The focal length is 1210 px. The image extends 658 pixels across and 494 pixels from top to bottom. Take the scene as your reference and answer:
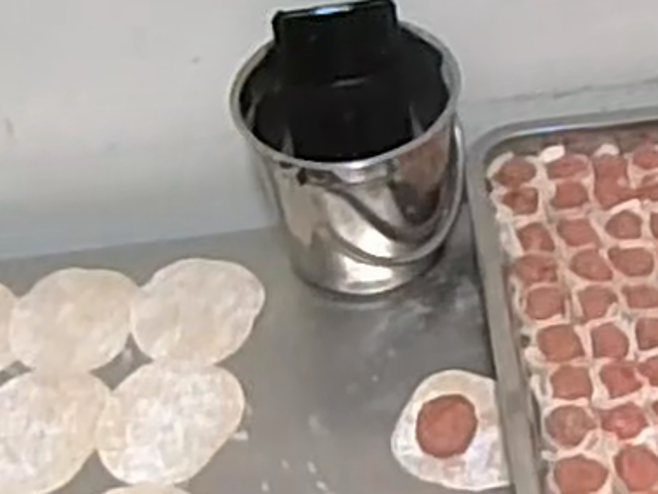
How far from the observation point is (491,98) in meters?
0.818

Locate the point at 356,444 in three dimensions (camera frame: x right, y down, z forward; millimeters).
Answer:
(17, 114, 707)

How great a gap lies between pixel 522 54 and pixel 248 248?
23.1 centimetres

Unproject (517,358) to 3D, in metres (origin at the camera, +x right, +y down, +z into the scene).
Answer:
(0.107, 0.063, 0.681)

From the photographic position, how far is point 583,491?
0.634 meters

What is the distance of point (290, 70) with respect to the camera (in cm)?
75.4

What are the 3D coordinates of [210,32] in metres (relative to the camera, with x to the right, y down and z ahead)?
(-0.075, -0.138, 0.784)

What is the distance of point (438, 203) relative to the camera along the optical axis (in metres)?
0.766

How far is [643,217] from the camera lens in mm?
753

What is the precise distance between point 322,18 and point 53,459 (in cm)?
30.6

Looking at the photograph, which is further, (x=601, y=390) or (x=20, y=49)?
(x=20, y=49)

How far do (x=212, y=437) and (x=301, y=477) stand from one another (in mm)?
62

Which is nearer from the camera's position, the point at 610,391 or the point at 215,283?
the point at 610,391

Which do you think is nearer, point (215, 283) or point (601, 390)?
point (601, 390)

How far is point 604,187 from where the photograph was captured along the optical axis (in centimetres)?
76.9

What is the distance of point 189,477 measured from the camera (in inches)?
27.68

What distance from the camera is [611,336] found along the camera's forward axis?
0.691 meters

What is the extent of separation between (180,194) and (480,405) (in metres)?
0.281

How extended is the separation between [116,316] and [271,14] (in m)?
0.216

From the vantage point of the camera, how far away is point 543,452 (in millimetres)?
650

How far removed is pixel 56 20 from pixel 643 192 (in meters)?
0.388
